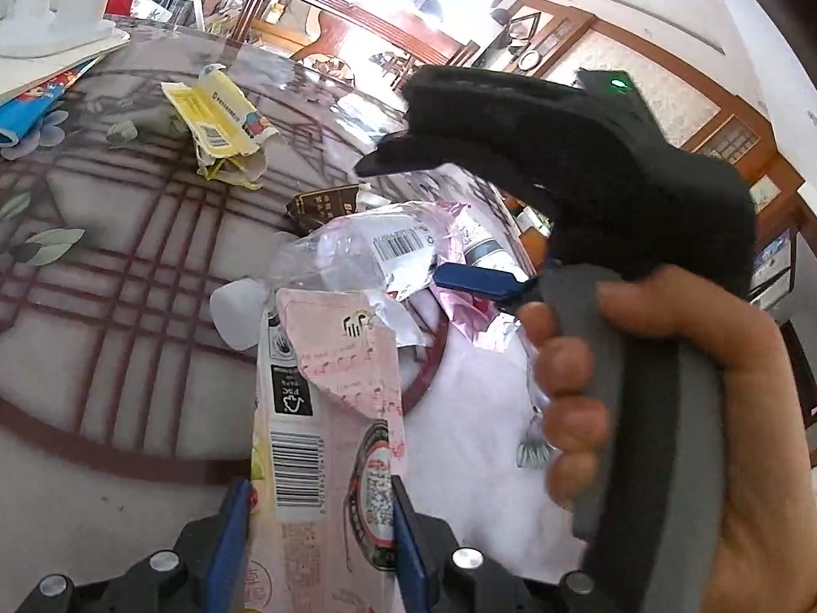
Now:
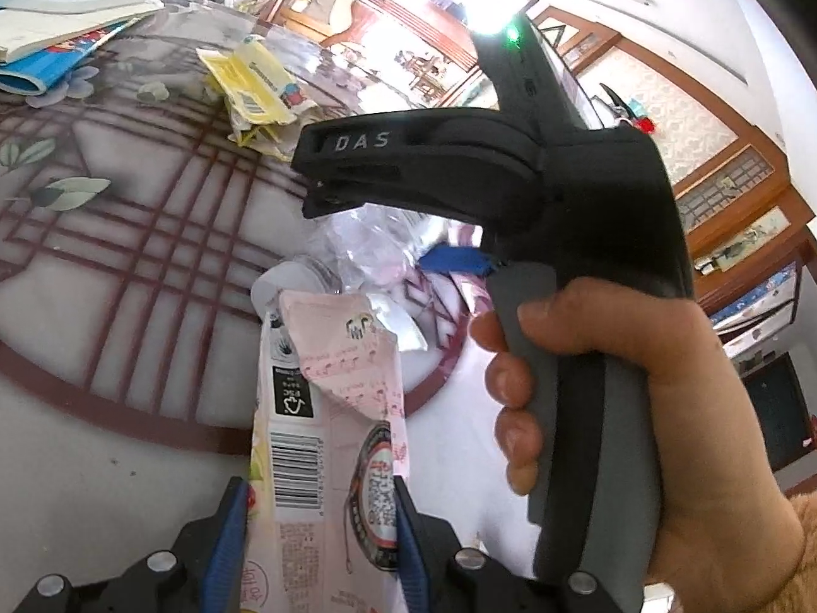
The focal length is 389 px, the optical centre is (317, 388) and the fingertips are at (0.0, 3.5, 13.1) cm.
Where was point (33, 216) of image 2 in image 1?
[15, 272]
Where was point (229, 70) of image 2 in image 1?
[193, 103]
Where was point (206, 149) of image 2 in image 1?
[175, 187]
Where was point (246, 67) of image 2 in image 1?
[210, 98]
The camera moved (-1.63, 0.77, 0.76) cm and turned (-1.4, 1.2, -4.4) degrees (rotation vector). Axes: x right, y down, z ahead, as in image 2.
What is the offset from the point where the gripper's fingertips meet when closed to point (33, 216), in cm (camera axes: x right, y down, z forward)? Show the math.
In image 1: (15, 272)
Lens distortion: too large to triangulate
Depth: about 13.3 cm
Right of the camera: about -13.4 cm
Down from the camera: about -8.1 cm
From the fingertips = (right, down, depth) - fingertips = (-13.4, -8.1, 13.3) - (0.0, 3.5, 13.1) = (-13.4, -11.6, 0.2) cm
Would the fingertips close on that exact spot? no
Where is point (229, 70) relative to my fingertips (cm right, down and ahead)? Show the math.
In image 1: (193, 103)
Lens distortion: too large to triangulate
Depth: about 19.5 cm
Right of the camera: about -6.0 cm
Down from the camera: about -21.8 cm
From the fingertips = (right, down, depth) - fingertips = (-6.0, -21.8, 19.5) - (0.0, 3.5, 13.1) = (-6.0, -25.3, 6.4) cm
Would the fingertips close on that exact spot? no
